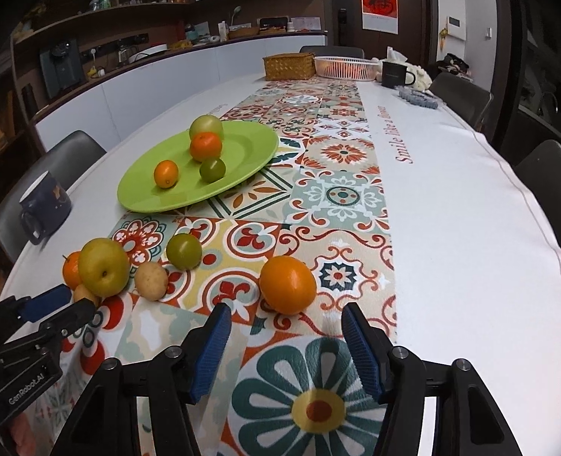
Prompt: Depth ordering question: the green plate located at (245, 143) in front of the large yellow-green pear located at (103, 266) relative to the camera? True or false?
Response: False

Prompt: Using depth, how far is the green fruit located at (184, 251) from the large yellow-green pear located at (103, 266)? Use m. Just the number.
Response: 0.069

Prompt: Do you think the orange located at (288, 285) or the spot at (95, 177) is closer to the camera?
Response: orange located at (288, 285)

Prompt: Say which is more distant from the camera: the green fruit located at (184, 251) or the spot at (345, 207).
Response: spot at (345, 207)

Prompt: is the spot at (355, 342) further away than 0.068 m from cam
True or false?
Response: True

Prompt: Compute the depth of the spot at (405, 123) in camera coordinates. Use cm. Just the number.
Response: 36.7

